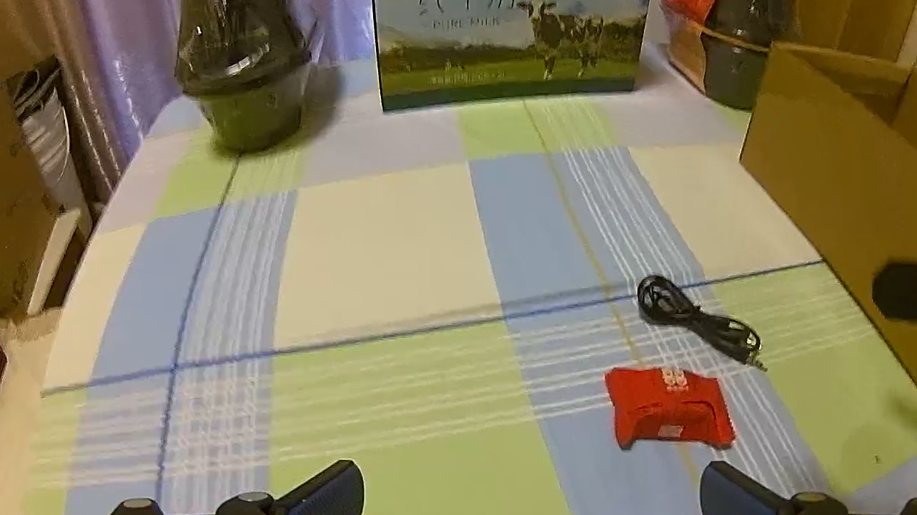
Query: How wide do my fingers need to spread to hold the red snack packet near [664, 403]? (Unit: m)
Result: 0.039 m, roughly.
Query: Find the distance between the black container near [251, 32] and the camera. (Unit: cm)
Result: The depth is 34.4 cm.
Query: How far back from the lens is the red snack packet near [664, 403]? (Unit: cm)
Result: It's 27.1 cm away.
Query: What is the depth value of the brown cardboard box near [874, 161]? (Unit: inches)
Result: About 12.0 in from the camera.
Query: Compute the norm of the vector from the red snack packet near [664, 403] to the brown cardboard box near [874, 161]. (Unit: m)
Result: Estimated: 0.235 m.
